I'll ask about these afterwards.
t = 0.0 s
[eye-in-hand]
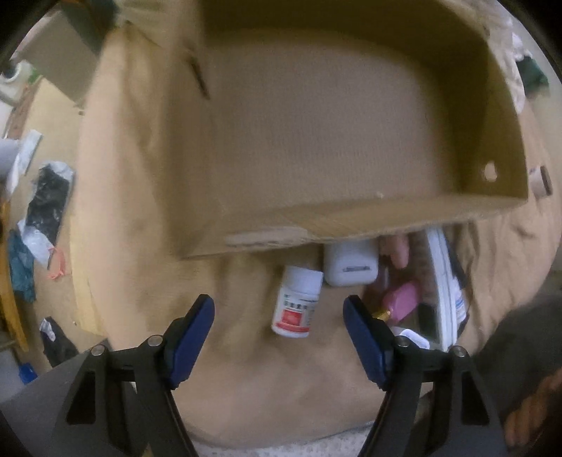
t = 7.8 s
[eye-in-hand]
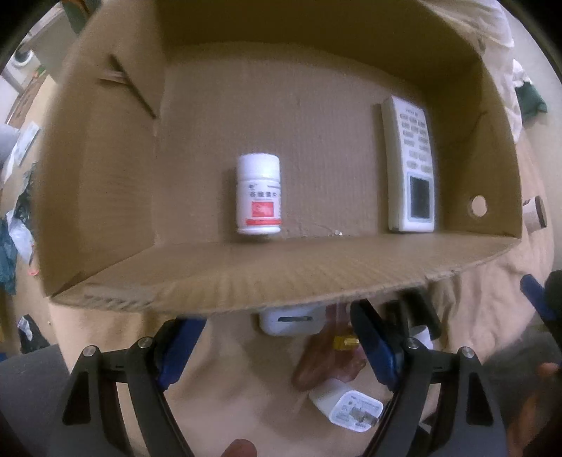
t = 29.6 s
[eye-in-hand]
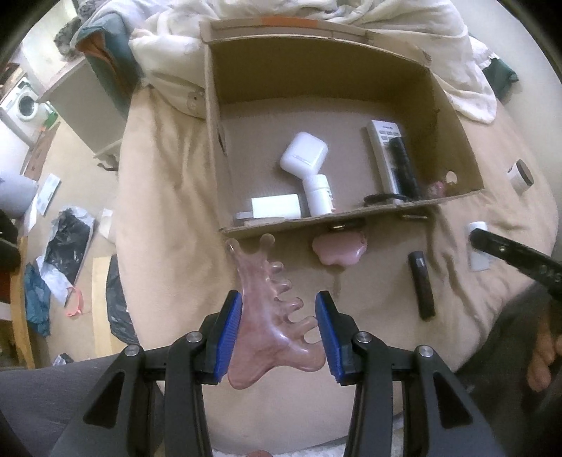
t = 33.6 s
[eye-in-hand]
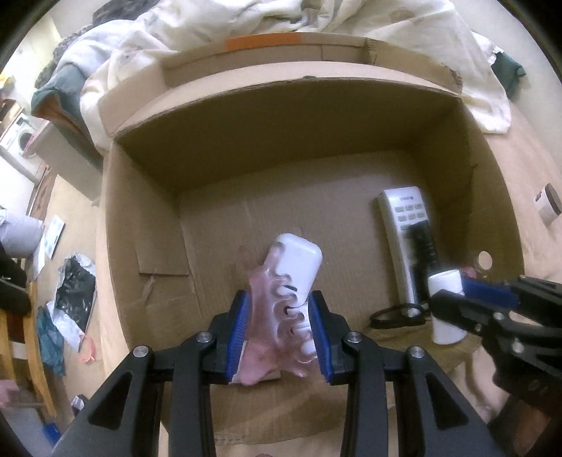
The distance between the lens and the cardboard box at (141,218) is 4.7 inches.
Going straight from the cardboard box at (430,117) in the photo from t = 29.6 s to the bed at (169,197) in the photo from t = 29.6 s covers 14.3 inches.
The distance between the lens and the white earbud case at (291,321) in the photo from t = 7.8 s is 5.0 inches.
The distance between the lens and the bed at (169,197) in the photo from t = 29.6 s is 9.2 inches.
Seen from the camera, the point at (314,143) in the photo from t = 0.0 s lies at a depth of 6.1 inches.
